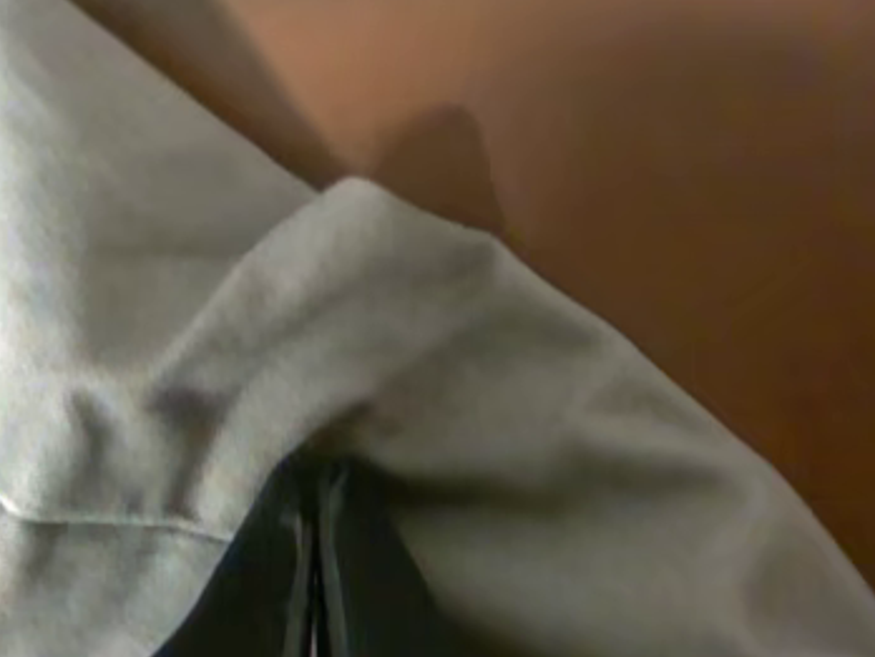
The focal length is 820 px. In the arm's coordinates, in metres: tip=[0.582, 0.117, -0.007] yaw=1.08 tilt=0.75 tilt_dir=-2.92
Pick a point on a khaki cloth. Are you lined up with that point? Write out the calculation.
Khaki cloth: at (28, 358)
Going straight down, the gripper lands at: (326, 525)
Error right in the image ≈ -0.048 m
Error up in the image ≈ 0.017 m
Image right, in the arm's axes = (cos(yaw), sin(yaw)) = (cos(1.08), sin(1.08)) = (0.471, 0.882)
Image up, in the arm's axes = (-sin(yaw), cos(yaw)) = (-0.882, 0.471)
Move = error right × image right + error up × image up = -0.048 × (0.471, 0.882) + 0.017 × (-0.882, 0.471) = (-0.038, -0.034) m
Goal = tip + move = (0.582, 0.117) + (-0.038, -0.034) = (0.544, 0.083) m
Distance to move = √((-0.038)² + (-0.034)²) = 0.051 m
Lined up (within 0.02 m)? 0.051 ≥ 0.02, so no
